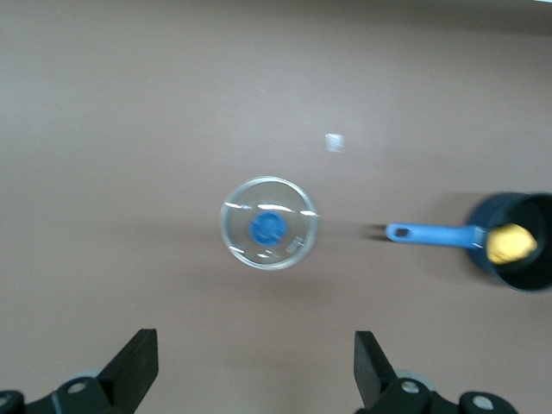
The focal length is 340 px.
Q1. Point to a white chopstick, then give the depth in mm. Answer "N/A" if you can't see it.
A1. N/A

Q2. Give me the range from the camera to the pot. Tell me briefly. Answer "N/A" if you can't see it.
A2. Close to 608 millimeters.

